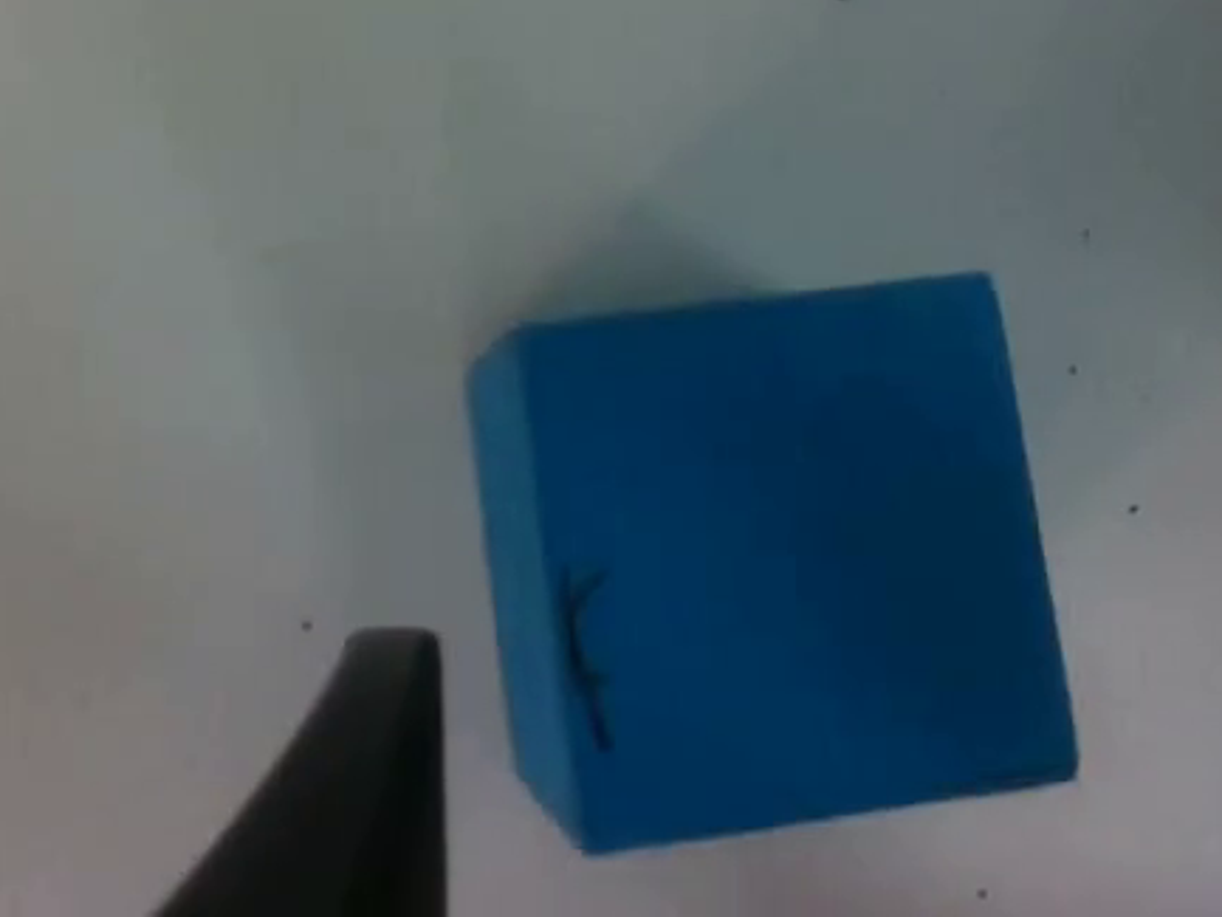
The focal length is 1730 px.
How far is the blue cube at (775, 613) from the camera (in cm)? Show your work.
True size ≈ 4.9 cm
Edges: (731, 302), (805, 821)
Size in pixels = sqrt((805 - 731)^2 + (821 - 302)^2) = 524 px
Distance = focal length * true size / size in pixels = 1730 * 4.9 / 524 = 16.2 cm
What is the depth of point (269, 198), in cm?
21.8
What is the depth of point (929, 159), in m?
0.226
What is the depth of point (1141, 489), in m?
0.221
